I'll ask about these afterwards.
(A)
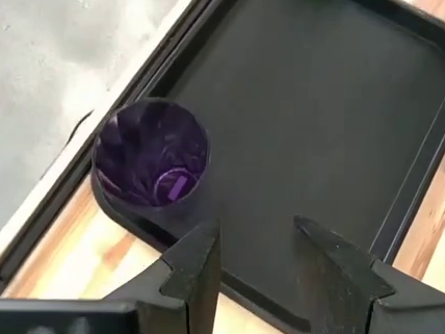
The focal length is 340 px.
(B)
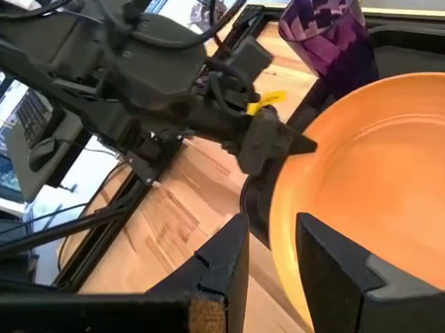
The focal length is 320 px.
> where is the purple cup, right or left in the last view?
right
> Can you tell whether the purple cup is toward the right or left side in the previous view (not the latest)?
left
